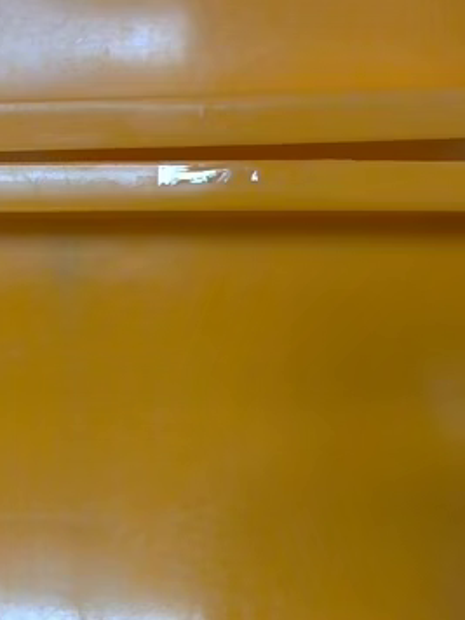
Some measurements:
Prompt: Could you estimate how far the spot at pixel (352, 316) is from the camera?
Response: 28.7 cm.

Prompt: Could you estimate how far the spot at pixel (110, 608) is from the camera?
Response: 31.3 cm.

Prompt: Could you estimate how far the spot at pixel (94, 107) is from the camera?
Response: 21.3 cm.

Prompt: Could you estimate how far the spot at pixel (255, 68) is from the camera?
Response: 27.1 cm.

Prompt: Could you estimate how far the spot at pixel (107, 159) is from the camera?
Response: 21.7 cm.

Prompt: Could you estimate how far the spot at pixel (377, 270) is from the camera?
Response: 28.4 cm.

